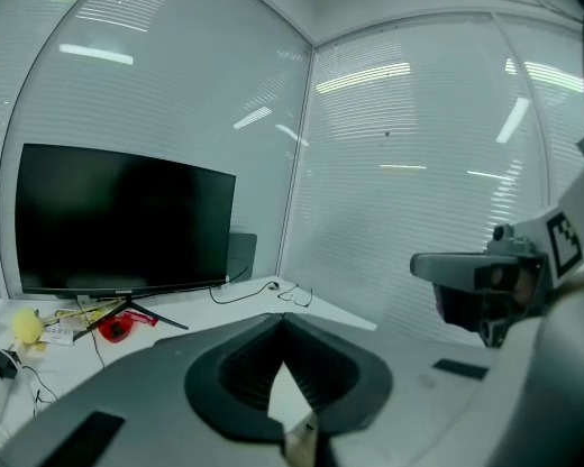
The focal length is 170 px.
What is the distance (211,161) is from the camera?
60.1 centimetres

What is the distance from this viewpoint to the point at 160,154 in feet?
1.484

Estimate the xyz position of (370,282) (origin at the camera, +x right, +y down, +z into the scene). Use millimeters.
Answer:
(334, 208, 684)

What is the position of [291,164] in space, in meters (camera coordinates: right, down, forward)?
(0.000, -0.395, 0.928)

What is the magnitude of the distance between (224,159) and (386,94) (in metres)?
0.808

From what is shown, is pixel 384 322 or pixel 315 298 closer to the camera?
pixel 384 322

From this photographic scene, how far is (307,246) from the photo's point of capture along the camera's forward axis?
2.941ft

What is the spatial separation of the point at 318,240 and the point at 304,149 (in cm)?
52.3

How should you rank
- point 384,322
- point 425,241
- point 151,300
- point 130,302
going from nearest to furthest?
point 130,302, point 151,300, point 425,241, point 384,322

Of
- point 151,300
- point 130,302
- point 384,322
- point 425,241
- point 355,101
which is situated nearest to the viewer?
point 130,302

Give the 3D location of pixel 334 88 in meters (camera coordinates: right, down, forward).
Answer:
(0.255, -0.823, 0.781)

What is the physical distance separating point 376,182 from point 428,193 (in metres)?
0.211

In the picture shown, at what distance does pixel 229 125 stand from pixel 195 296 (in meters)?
0.724

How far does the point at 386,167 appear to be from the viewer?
2.112 ft

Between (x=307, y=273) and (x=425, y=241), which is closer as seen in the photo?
(x=425, y=241)

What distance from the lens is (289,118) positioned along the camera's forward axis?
84.6 centimetres

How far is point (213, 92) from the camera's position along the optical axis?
52.4 centimetres

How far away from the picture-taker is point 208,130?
0.558 m

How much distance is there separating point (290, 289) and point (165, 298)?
1.854 feet

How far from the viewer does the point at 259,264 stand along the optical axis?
90.8 cm

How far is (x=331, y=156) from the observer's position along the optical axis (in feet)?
2.653

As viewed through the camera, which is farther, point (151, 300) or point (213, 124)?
point (213, 124)

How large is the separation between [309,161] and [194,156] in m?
0.588
